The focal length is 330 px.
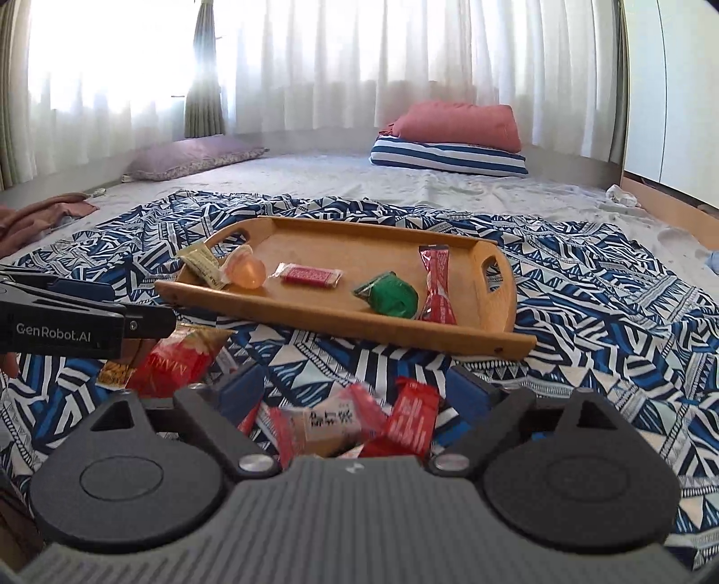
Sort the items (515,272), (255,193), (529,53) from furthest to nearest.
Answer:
(529,53) → (255,193) → (515,272)

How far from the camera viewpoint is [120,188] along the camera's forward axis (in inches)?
43.93

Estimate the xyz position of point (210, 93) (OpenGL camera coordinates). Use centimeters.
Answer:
(-80.9, 108.1, -152.7)

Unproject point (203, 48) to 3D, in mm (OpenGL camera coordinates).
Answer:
(-841, 1320, -1371)

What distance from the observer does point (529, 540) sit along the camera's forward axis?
0.035 meters

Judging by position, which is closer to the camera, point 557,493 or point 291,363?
point 557,493

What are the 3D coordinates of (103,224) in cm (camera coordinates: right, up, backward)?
(-57.7, 14.1, -59.9)

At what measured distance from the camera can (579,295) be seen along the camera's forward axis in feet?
1.136

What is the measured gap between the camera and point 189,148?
1.357 m

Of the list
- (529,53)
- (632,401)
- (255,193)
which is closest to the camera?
(632,401)

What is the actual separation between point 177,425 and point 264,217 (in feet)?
1.594

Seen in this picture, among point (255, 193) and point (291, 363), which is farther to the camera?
point (255, 193)

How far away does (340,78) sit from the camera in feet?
4.951

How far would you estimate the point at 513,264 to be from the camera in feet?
1.458

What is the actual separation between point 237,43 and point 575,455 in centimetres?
214.2

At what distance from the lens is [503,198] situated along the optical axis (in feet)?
2.792

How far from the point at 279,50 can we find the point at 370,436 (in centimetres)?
193.7

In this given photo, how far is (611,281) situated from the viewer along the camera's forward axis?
0.400m

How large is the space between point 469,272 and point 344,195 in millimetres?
479

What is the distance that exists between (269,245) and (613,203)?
1196 mm

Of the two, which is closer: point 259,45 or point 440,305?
point 440,305

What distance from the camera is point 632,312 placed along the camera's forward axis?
12.43 inches

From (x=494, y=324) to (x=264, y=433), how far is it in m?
0.214
